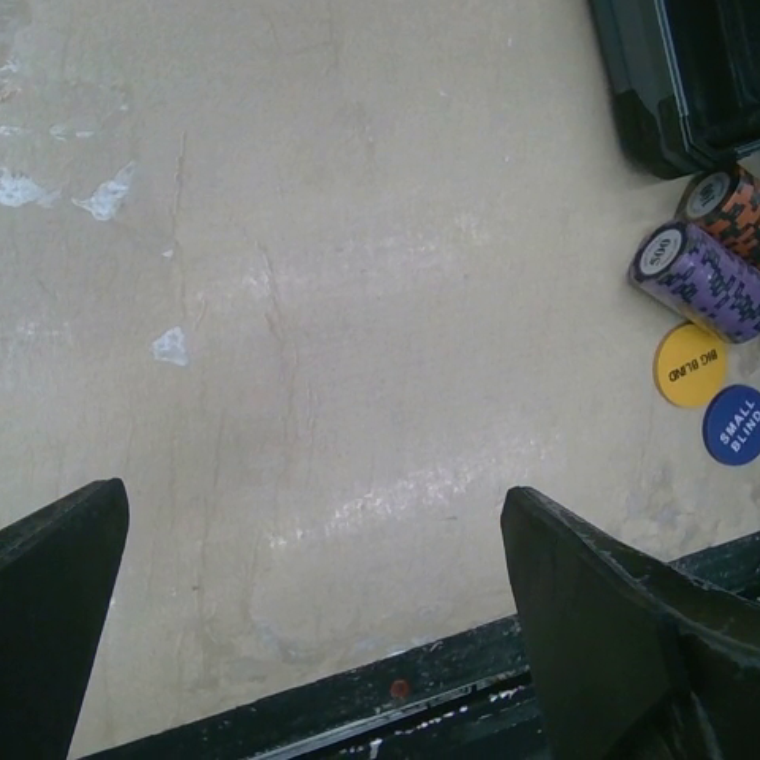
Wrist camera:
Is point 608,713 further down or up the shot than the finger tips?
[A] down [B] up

[A] down

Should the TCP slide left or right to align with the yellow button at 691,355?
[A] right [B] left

[A] right

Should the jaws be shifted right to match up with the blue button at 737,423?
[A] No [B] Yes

[B] Yes

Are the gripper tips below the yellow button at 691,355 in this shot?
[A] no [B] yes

[B] yes

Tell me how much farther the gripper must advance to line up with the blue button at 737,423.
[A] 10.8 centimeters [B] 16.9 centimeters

[B] 16.9 centimeters

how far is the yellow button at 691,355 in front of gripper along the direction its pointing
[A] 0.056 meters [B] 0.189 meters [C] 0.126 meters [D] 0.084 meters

[B] 0.189 meters

